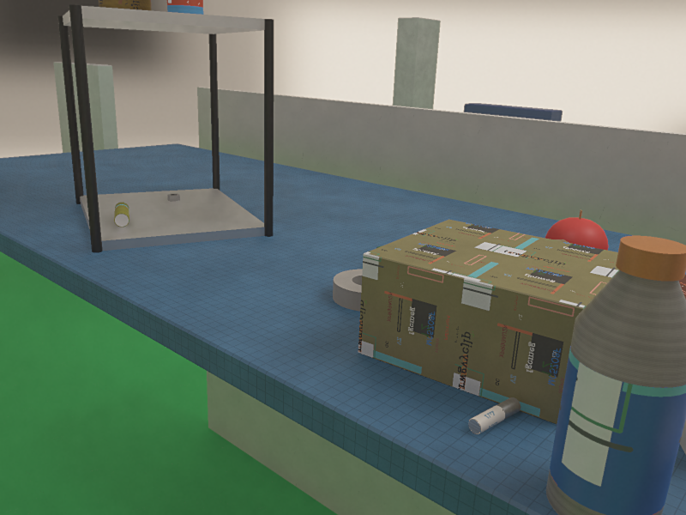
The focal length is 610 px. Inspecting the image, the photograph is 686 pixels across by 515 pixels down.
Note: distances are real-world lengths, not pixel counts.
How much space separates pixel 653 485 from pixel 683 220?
2.383 feet

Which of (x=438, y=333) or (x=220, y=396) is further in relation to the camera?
(x=220, y=396)

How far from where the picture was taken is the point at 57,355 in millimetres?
2365

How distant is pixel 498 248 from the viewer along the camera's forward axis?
1.614ft

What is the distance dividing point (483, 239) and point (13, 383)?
214.4 cm

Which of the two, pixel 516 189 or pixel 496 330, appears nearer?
pixel 496 330

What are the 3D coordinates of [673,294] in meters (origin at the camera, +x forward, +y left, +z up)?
(0.280, -0.153, -0.017)

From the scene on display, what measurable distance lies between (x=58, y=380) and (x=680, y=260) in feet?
7.52

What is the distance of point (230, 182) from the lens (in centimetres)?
113.8

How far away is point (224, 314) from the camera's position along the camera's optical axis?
0.56 meters

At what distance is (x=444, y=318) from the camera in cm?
43.6

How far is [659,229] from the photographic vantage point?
0.93m

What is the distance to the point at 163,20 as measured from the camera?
67.4cm

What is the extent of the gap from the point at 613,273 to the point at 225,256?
0.43 m

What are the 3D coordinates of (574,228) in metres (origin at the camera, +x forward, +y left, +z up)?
(0.677, -0.259, 0.032)

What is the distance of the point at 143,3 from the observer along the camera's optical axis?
2.666 feet

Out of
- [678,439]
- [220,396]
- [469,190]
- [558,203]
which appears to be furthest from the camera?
[220,396]
